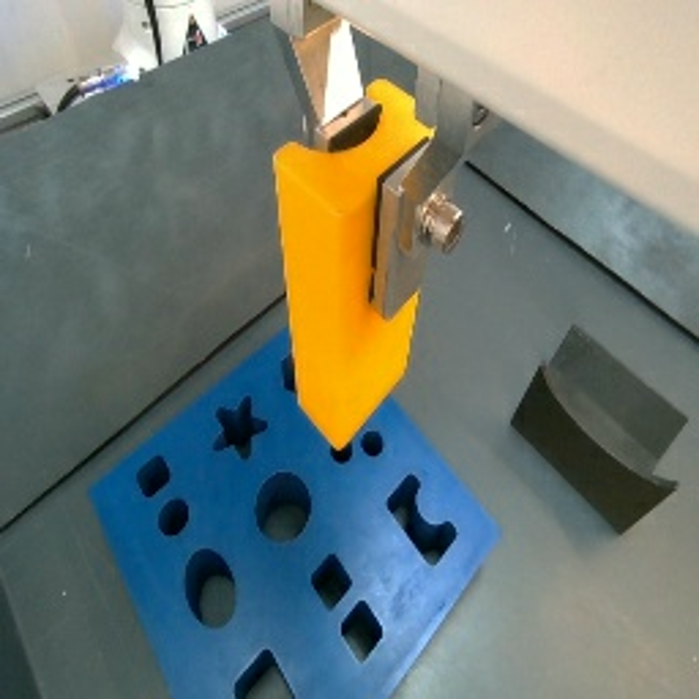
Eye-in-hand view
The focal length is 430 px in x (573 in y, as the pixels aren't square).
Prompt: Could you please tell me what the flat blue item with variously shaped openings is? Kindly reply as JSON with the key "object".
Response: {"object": "shape-sorting board"}

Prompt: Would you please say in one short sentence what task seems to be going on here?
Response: A gripper appears to be fitting a held piece into a matching hole.

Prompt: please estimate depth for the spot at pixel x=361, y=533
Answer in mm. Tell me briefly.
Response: Maybe 323 mm.

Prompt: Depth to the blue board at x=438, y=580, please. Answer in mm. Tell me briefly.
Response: Its depth is about 309 mm.

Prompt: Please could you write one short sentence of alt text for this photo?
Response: A metal gripper holds a yellow-orange notched block above a blue board with shaped holes, with a dark curved block to the right.

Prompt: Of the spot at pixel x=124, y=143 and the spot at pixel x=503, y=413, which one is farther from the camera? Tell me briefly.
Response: Looks like the spot at pixel x=503, y=413.

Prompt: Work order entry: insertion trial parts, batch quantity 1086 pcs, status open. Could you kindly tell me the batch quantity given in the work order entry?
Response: 1086 pcs

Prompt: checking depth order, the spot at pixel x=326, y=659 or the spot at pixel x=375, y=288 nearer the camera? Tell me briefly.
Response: It looks like the spot at pixel x=375, y=288 is nearer.

